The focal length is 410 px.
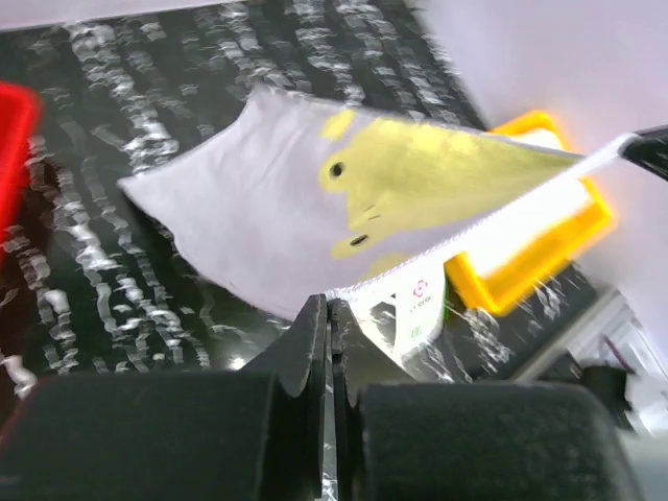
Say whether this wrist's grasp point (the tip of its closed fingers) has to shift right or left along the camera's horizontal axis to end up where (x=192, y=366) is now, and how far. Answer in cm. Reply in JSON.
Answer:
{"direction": "left", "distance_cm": 16.2}

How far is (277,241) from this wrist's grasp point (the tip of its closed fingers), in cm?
34.1

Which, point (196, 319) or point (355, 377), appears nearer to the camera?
point (355, 377)

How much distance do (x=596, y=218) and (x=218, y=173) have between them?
66.4cm

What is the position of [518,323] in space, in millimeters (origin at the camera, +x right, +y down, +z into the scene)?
(303, 114, 671)

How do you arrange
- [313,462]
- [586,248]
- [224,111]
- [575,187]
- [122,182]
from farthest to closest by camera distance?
[586,248], [575,187], [224,111], [122,182], [313,462]

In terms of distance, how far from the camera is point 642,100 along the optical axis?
0.646 meters

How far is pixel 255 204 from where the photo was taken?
0.516m

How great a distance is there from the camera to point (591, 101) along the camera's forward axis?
0.701 metres

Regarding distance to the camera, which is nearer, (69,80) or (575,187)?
(69,80)

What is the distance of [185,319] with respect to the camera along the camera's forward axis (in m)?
0.478

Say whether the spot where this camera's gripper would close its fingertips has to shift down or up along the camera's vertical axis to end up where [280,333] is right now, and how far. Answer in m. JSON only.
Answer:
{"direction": "down", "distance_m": 0.081}

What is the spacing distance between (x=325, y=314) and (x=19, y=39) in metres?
0.614

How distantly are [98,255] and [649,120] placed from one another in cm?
83.0

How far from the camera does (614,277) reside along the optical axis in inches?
31.21

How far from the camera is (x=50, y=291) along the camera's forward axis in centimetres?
43.4

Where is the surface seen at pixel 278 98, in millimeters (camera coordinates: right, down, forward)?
(-85, -231, 601)

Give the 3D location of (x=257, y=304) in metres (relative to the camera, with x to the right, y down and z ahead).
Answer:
(-0.091, 0.058, 0.473)

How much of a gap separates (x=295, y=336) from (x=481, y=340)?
1.944ft

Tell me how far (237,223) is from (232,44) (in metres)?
0.307

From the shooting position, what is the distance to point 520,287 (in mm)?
608

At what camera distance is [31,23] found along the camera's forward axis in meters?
0.508

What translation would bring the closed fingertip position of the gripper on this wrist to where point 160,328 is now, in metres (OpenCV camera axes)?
(-0.199, 0.066, 0.315)

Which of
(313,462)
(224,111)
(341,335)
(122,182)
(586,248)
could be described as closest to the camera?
(313,462)

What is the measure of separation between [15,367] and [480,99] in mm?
849

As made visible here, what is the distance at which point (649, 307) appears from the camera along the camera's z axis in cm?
76.5
